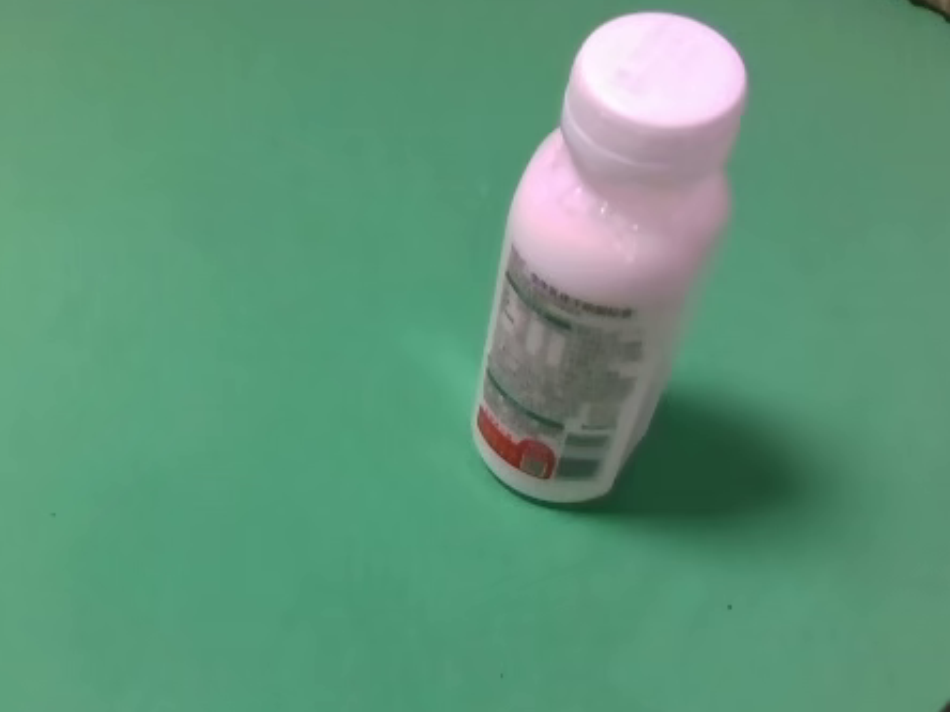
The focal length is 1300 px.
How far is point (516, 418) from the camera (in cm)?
35.5
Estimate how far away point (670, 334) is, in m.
0.32
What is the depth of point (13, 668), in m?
0.36
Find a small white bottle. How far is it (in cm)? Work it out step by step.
Position in the image: (621, 197)
Edge pixels: (510, 219), (690, 288)
Apparent size = sqrt((690 - 510)^2 + (288 - 219)^2) = 193 px
Actual size: about 4.5 cm
Distance from the camera = focal length * actual size / apparent size = 1300 * 4.5 / 193 = 30.3 cm
